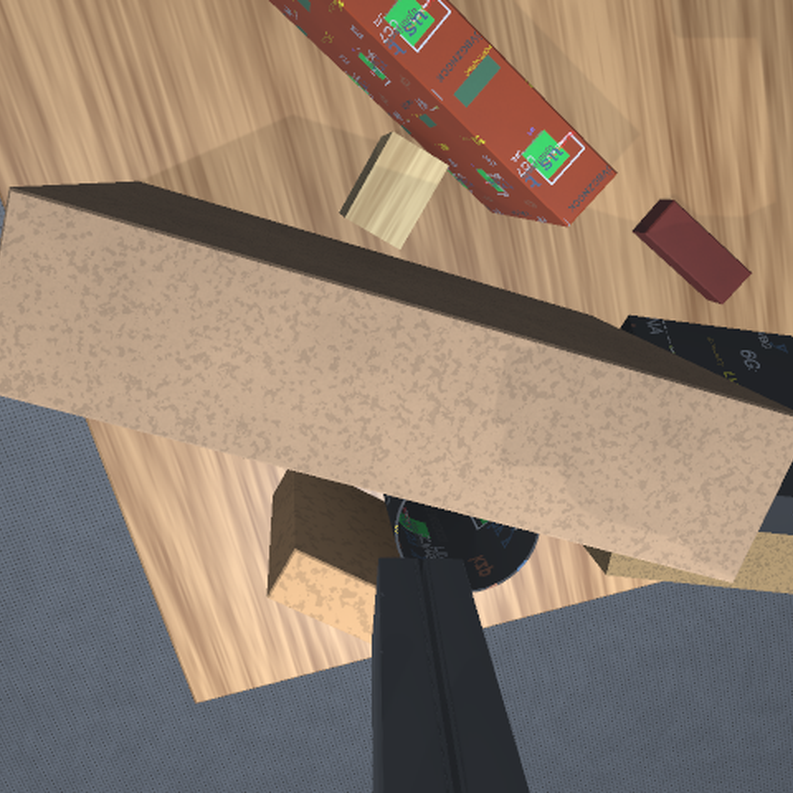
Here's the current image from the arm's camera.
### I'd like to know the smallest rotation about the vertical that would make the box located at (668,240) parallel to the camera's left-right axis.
~40 deg.

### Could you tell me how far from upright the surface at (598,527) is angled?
~90 deg.

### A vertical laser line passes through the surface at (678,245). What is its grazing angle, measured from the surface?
~90 deg.

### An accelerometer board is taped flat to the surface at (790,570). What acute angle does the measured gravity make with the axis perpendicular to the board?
~0 deg.

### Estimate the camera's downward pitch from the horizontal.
~72 deg.

